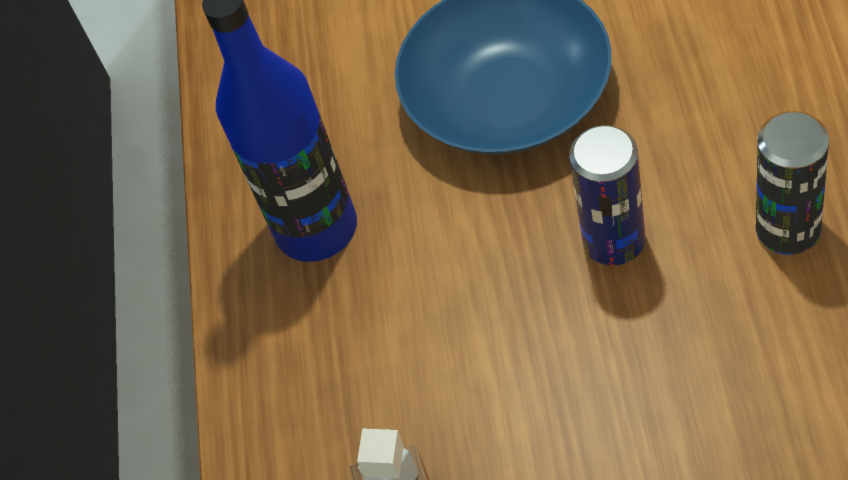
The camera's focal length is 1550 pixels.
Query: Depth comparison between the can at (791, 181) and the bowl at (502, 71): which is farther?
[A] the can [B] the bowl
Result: [B]
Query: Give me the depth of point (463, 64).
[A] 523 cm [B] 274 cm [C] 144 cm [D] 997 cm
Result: [C]
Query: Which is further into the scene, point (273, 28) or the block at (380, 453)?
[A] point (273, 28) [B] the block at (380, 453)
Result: [A]
